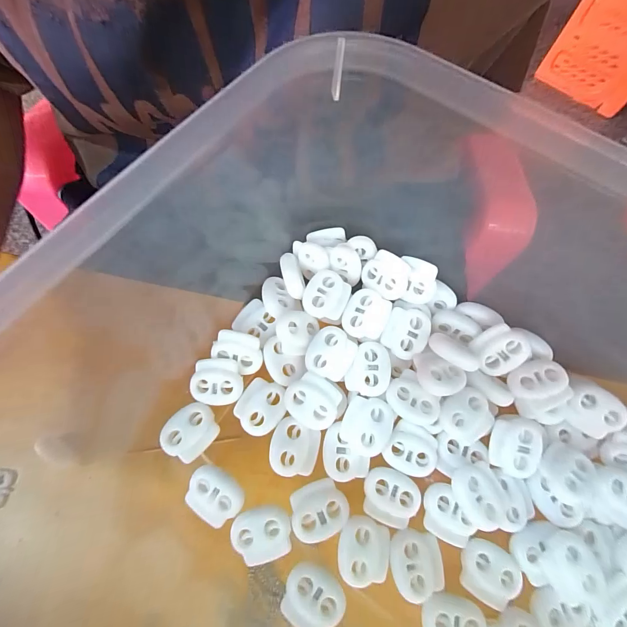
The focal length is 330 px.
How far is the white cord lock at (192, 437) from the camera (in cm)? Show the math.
Endpoints: (212, 410), (167, 455)
Actual size: about 2.5 cm
Size in pixels = sqrt((212 - 167)^2 + (455 - 410)^2) = 64 px
Depth = focal length * actual size / size in pixels = 330 * 2.5 / 64 = 12.9 cm
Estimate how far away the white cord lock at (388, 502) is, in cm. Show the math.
Endpoints: (392, 468), (392, 527)
Actual size: about 2.3 cm
Size in pixels = 527 - 468 = 59 px
Depth = focal length * actual size / size in pixels = 330 * 2.3 / 59 = 12.9 cm
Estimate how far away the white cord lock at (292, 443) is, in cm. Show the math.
Endpoints: (290, 416), (290, 477)
Actual size: about 2.4 cm
Size in pixels = 477 - 416 = 61 px
Depth = focal length * actual size / size in pixels = 330 * 2.4 / 61 = 13.0 cm
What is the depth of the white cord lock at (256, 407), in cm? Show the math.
Endpoints: (277, 384), (245, 431)
Actual size: about 2.3 cm
Size in pixels = sqrt((277 - 245)^2 + (431 - 384)^2) = 57 px
Depth = focal length * actual size / size in pixels = 330 * 2.3 / 57 = 13.3 cm
